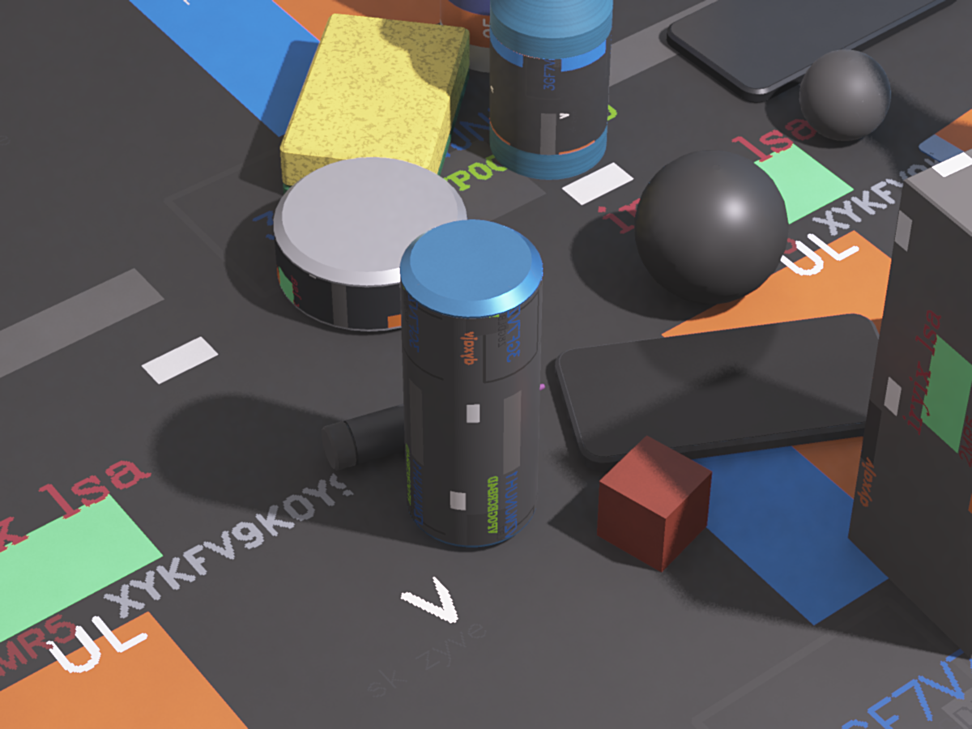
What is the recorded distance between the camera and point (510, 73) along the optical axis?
3.651ft

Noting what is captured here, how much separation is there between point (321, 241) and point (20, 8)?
0.274 metres

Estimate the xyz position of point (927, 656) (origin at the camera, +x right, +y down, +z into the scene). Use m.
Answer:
(0.170, 0.112, 0.945)

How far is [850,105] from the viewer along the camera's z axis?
1139mm

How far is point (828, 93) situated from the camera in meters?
1.140

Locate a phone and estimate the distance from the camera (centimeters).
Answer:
[721,389], 103.7 centimeters

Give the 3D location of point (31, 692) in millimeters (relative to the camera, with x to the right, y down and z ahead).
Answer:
(-172, 124, 932)

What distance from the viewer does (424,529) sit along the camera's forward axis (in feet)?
3.228

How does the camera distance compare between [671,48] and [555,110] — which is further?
[671,48]

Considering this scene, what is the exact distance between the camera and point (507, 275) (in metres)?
0.901

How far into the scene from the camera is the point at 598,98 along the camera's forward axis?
112.8cm

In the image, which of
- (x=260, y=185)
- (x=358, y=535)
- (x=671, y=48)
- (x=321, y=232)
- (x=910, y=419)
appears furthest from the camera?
(x=671, y=48)

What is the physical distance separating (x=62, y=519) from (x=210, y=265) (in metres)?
0.161

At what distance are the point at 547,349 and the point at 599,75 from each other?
0.138 metres

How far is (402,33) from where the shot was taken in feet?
3.872

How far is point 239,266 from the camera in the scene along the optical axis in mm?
1104

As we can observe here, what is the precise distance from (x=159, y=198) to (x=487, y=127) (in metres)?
0.160

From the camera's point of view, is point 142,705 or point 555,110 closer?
point 142,705
